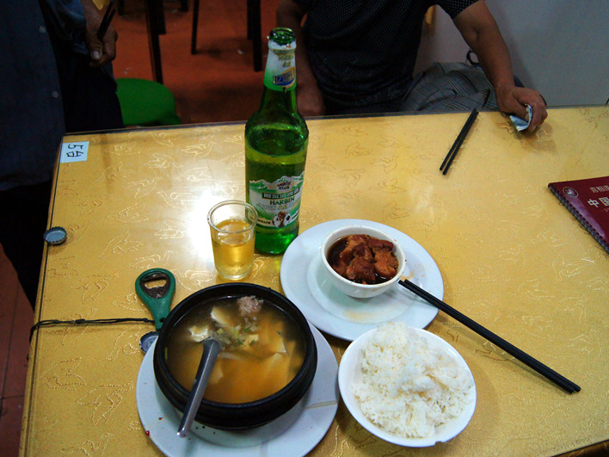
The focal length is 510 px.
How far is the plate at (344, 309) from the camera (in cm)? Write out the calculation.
Endpoints: (280, 282), (443, 282)
Real span ≈ 21.3 cm
Apparent span = 443 - 280 = 163 px
Depth = focal length * real span / apparent span = 510 * 21.3 / 163 = 66.6 cm
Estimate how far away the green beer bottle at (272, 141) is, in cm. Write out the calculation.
Endpoints: (275, 28), (275, 255)
Real span ≈ 27.5 cm
Apparent span = 255 - 28 = 227 px
Depth = focal length * real span / apparent span = 510 * 27.5 / 227 = 61.8 cm
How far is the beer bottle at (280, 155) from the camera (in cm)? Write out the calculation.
Endpoints: (278, 27), (278, 254)
Real span ≈ 27.6 cm
Apparent span = 254 - 27 = 227 px
Depth = focal length * real span / apparent span = 510 * 27.6 / 227 = 62.0 cm
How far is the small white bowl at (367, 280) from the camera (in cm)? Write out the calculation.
Endpoints: (322, 260), (405, 260)
Real span ≈ 10.6 cm
Apparent span = 405 - 322 = 83 px
Depth = focal length * real span / apparent span = 510 * 10.6 / 83 = 65.1 cm
